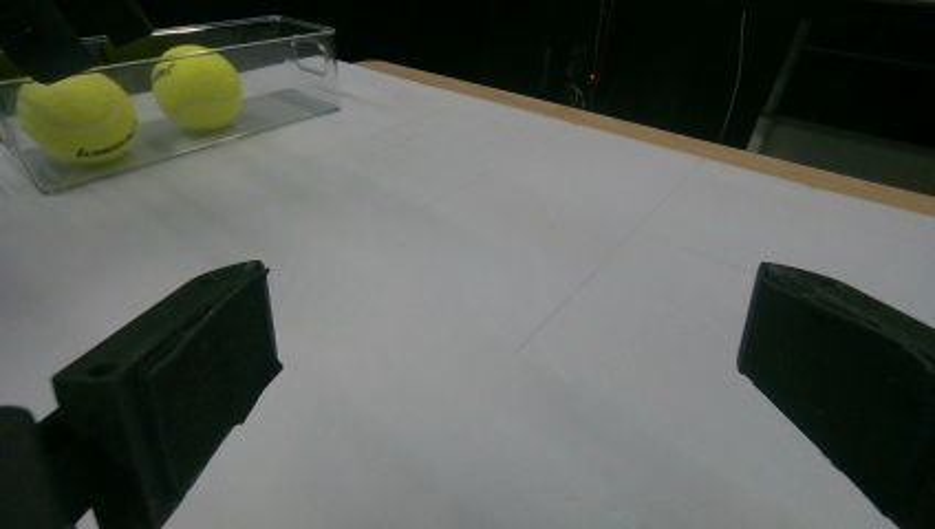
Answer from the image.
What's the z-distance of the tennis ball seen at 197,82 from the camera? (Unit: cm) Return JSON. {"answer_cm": 35.8}
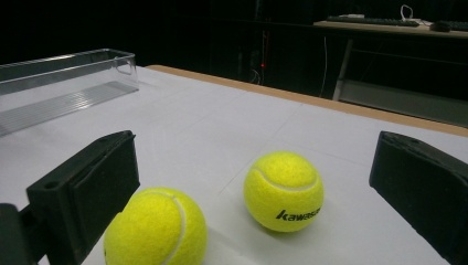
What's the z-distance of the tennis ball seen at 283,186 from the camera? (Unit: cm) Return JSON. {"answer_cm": 17.3}
